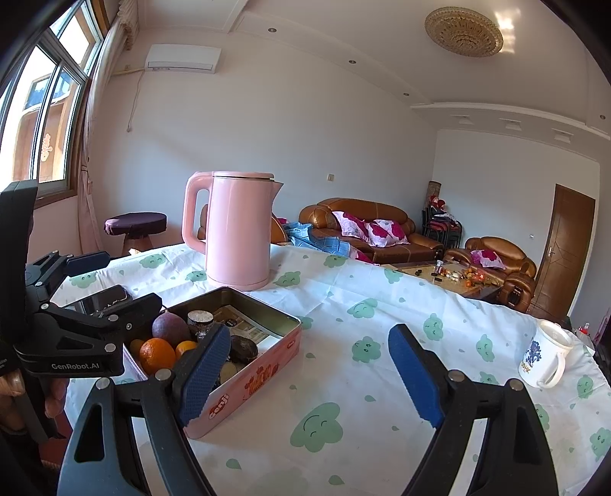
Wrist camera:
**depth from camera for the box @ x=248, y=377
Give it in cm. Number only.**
20.8

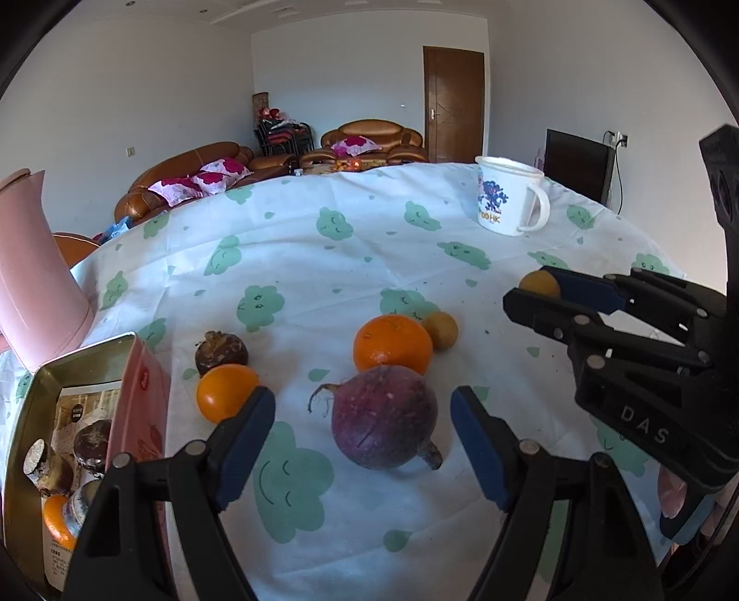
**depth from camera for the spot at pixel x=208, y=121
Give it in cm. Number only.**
248.7

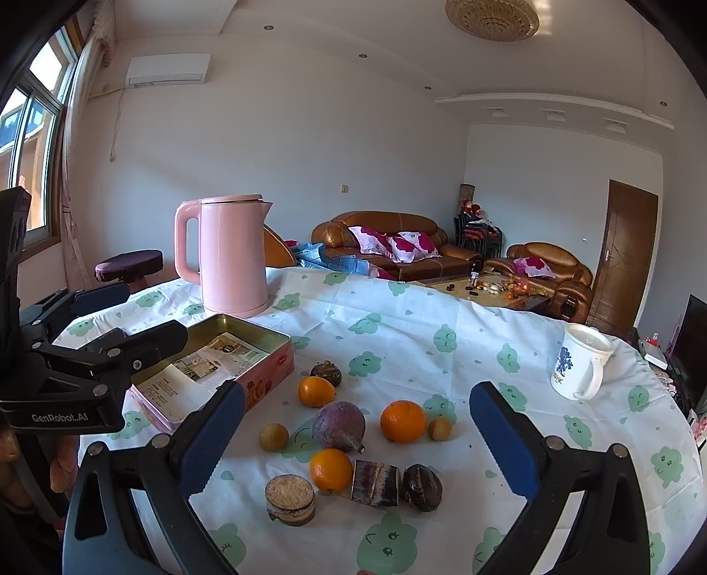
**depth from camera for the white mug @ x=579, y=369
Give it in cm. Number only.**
28.7

